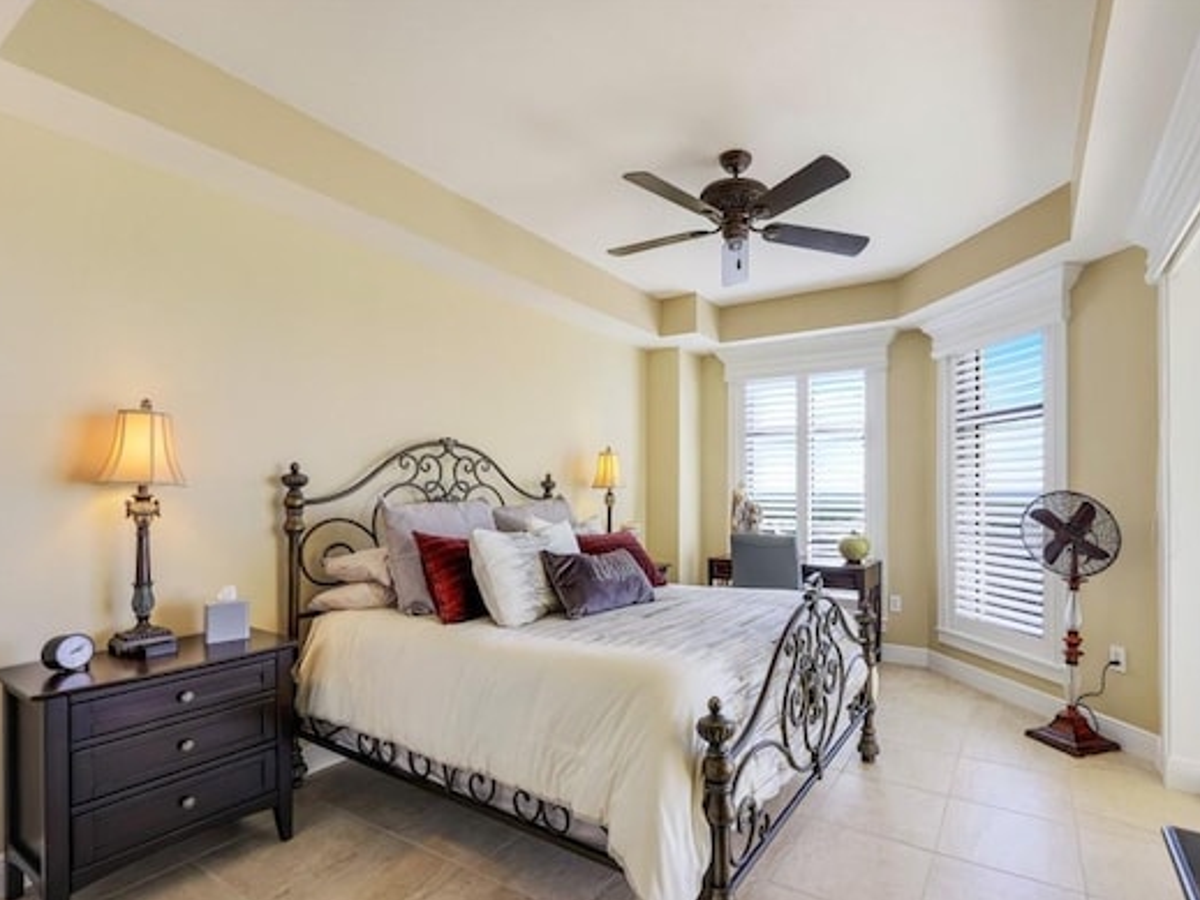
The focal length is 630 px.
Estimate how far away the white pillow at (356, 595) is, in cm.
270.9
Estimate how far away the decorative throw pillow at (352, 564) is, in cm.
279.1
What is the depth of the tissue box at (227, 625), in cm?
234.4
